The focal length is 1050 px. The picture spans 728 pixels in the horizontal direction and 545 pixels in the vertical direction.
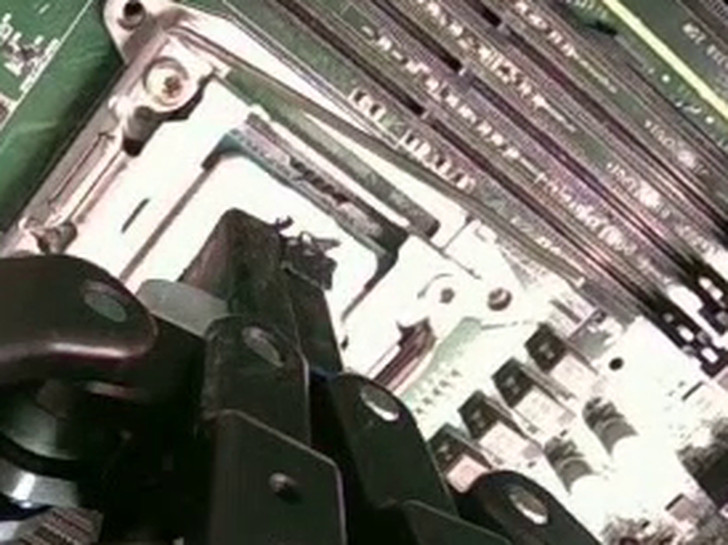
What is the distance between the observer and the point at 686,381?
0.794 feet

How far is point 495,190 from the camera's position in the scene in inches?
8.42

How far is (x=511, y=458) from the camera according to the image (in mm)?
234

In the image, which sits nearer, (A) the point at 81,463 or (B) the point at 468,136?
(A) the point at 81,463

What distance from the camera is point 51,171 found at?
19.2 cm

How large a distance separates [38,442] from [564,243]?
0.138 m

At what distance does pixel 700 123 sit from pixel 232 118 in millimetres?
89

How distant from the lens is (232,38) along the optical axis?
0.632 feet

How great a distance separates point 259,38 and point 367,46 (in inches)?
0.78

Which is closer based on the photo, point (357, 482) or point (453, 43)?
point (357, 482)

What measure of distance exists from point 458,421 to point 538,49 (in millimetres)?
81

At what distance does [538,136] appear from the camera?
0.209 metres

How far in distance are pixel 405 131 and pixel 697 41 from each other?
0.056m

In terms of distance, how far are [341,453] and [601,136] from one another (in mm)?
116

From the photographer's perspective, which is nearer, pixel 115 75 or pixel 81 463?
pixel 81 463

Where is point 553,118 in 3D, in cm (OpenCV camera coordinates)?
(3.5, -2.9, 21.0)

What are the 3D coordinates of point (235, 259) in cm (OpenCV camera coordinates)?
(-1.9, -0.2, 15.6)

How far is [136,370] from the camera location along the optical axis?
0.355 ft

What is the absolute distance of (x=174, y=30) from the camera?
0.185 metres

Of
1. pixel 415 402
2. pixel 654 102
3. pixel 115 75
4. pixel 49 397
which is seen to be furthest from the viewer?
pixel 415 402

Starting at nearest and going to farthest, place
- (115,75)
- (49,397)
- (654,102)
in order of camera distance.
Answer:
(49,397)
(115,75)
(654,102)

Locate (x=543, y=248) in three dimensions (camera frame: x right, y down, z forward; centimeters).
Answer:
(3.5, -0.4, 22.2)

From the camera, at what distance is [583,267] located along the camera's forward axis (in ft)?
0.737
